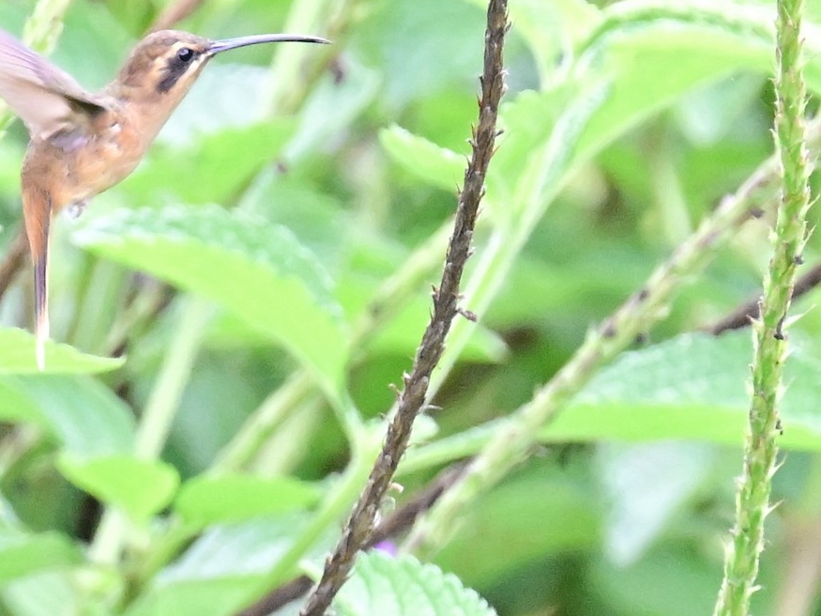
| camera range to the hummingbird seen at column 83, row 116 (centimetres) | 43 |
